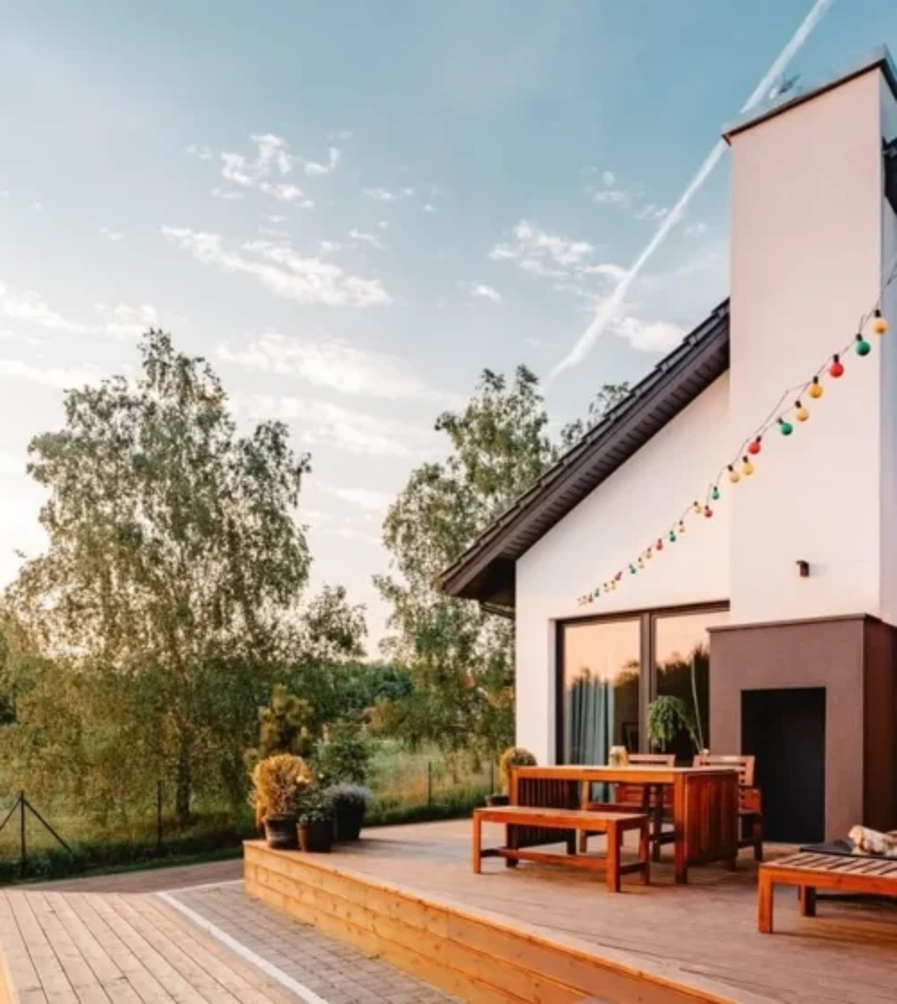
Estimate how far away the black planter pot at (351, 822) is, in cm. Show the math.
Edges: (351, 807), (351, 842)
Real span: about 30.3 cm
Span in the image = 842 - 807 = 35 px
Focal length: about 1020 px
Depth = focal length * real span / span in the image = 1020 * 30.3 / 35 = 883.0 cm
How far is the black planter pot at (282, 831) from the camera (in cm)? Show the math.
Edges: (264, 832), (297, 832)
Real span: about 26.5 cm
Span in the image = 297 - 264 = 33 px
Depth = focal length * real span / span in the image = 1020 * 26.5 / 33 = 819.1 cm
